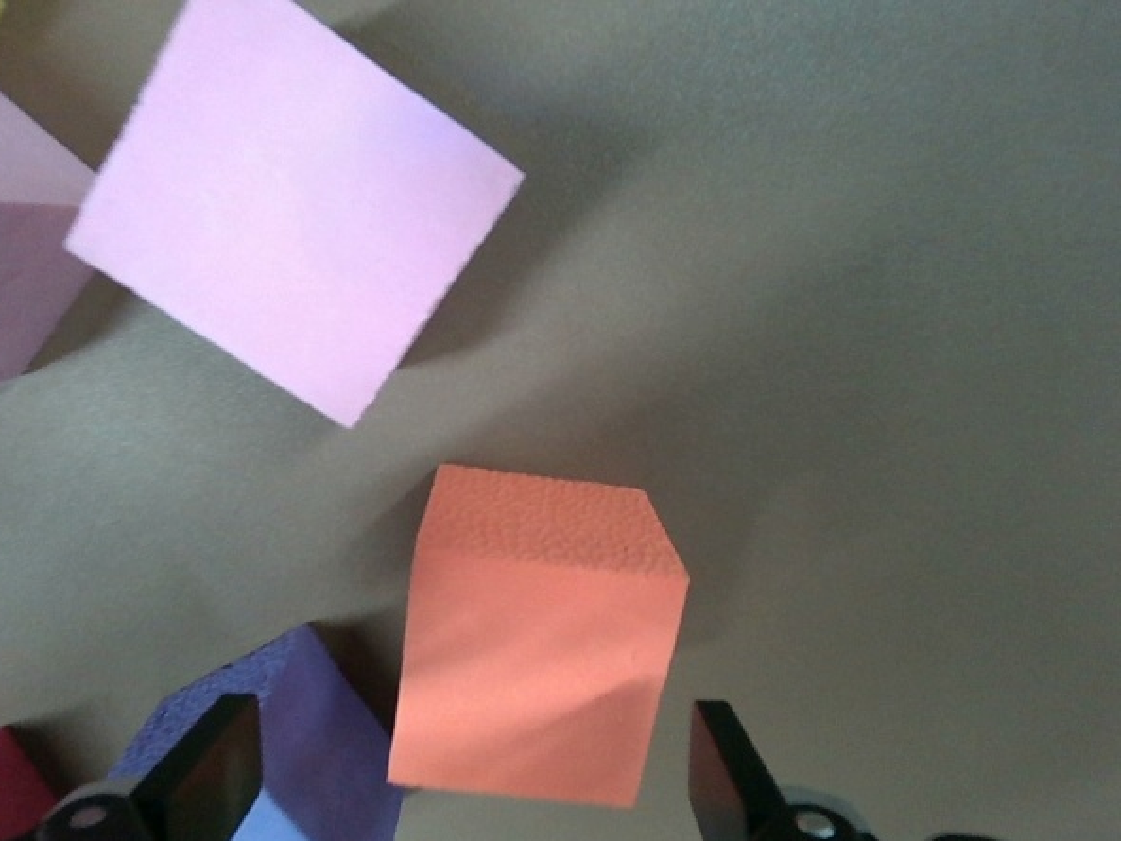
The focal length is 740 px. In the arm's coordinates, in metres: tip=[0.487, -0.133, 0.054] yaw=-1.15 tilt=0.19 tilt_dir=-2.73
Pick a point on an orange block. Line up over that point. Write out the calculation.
Orange block: at (535, 643)
Spot straight below the gripper: (476, 732)
Offset right in the picture ≈ 0.015 m
Offset up in the picture ≈ 0.023 m
Picture right, in the arm's axes = (cos(yaw), sin(yaw)) = (cos(-1.15), sin(-1.15)) = (0.408, -0.913)
Picture up, in the arm's axes = (-sin(yaw), cos(yaw)) = (0.913, 0.408)
Move = offset right × picture right + offset up × picture up = 0.015 × (0.408, -0.913) + 0.023 × (0.913, 0.408) = (0.027, -0.004) m
New position = tip + move = (0.487, -0.133) + (0.027, -0.004) = (0.514, -0.137) m
Distance to move = √(0.027² + (-0.004)²) = 0.027 m
Lined up to begin with (within 0.02 m)? 0.027 ≥ 0.02, so no
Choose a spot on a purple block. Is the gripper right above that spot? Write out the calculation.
Purple block: at (290, 775)
Spot straight below the gripper: (476, 732)
Offset right in the picture ≈ -0.048 m
Offset up in the picture ≈ -0.020 m
Picture right, in the arm's axes = (cos(yaw), sin(yaw)) = (cos(-1.15), sin(-1.15)) = (0.408, -0.913)
Picture up, in the arm's axes = (-sin(yaw), cos(yaw)) = (0.913, 0.408)
Move = offset right × picture right + offset up × picture up = -0.048 × (0.408, -0.913) + (-0.020) × (0.913, 0.408) = (-0.038, 0.036) m
New position = tip + move = (0.487, -0.133) + (-0.038, 0.036) = (0.449, -0.097) m
Distance to move = √((-0.038)² + 0.036²) = 0.052 m
Lined up (within 0.02 m)? 0.052 ≥ 0.02, so no
